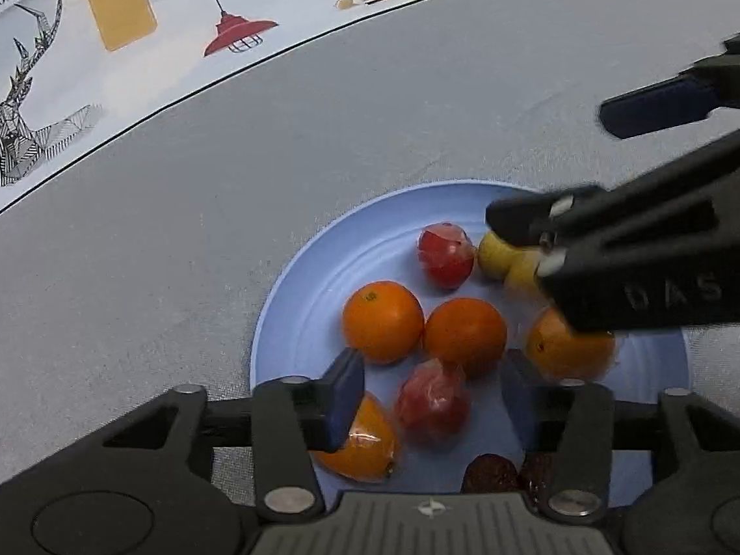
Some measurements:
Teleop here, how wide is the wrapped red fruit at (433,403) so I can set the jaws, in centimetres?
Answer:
The width of the wrapped red fruit at (433,403) is 2.8 cm.
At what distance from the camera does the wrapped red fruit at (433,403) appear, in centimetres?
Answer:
The wrapped red fruit at (433,403) sits 17.3 cm from the camera.
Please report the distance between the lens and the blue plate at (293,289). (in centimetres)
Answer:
Looking through the camera, the blue plate at (293,289) is about 21.9 cm away.
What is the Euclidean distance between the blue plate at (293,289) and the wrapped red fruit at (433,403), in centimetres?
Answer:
The wrapped red fruit at (433,403) lies at a distance from the blue plate at (293,289) of about 8.8 cm.
